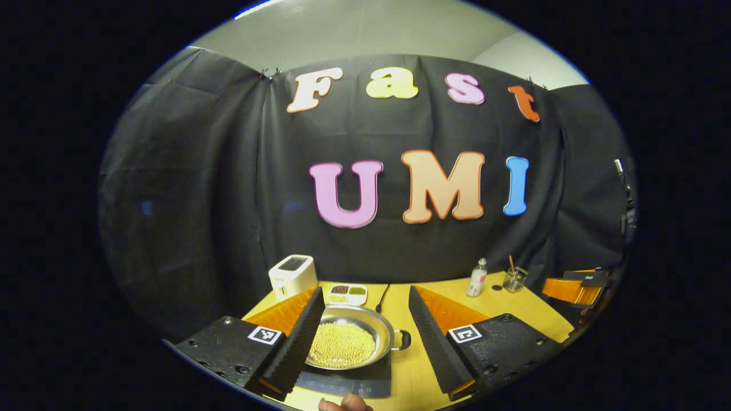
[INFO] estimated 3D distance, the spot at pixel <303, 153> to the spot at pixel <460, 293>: 96 centimetres
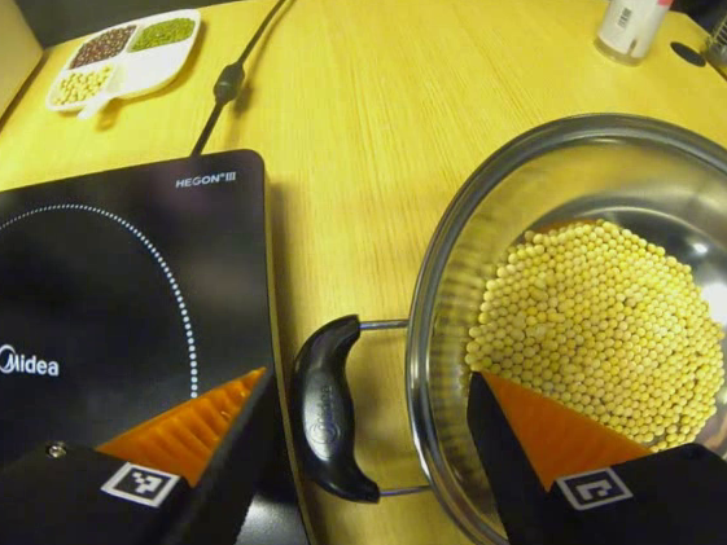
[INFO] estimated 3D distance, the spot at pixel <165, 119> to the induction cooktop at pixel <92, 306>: 20 centimetres
